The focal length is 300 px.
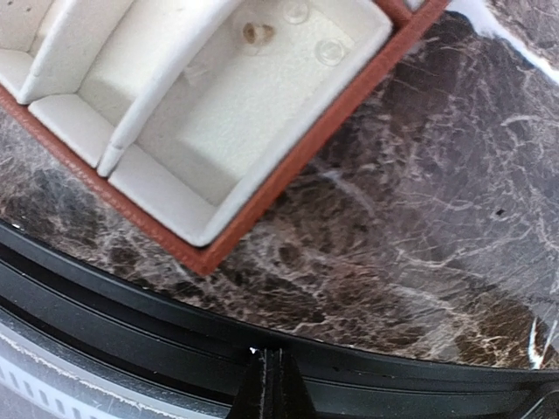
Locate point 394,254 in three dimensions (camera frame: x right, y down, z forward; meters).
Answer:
(0.035, 0.013, 0.080)

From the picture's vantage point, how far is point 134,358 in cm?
9.6

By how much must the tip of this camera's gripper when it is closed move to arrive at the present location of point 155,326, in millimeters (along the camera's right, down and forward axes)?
(-40, -12, -2)

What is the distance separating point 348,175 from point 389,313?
48mm

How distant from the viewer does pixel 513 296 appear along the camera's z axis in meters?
0.088

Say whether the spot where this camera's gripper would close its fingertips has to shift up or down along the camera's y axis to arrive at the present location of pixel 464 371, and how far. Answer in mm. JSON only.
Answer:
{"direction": "down", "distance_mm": 21}

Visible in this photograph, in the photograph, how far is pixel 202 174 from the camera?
69mm

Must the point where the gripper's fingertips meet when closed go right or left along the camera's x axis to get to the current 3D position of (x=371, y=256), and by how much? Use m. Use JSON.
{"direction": "right", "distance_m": 0.028}

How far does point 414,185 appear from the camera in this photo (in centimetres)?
7.3

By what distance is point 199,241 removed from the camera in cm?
5.4

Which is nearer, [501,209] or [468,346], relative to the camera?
[501,209]

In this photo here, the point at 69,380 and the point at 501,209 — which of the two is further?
the point at 69,380

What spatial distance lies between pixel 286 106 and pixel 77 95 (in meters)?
0.053

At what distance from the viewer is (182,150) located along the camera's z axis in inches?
2.64

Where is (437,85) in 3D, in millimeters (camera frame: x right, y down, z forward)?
(42, -32, 64)

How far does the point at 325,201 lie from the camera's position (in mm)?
75

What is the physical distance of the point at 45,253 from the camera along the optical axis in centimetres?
8.1

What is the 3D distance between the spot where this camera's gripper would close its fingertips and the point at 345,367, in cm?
2.7

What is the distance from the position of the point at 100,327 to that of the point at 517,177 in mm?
151

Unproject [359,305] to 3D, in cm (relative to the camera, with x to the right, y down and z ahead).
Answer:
(2.7, 3.0, 8.6)

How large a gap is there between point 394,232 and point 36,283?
124 mm

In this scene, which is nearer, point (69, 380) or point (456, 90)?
point (456, 90)

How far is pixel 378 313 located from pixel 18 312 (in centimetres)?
14.5

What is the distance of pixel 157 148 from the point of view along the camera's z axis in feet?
0.218
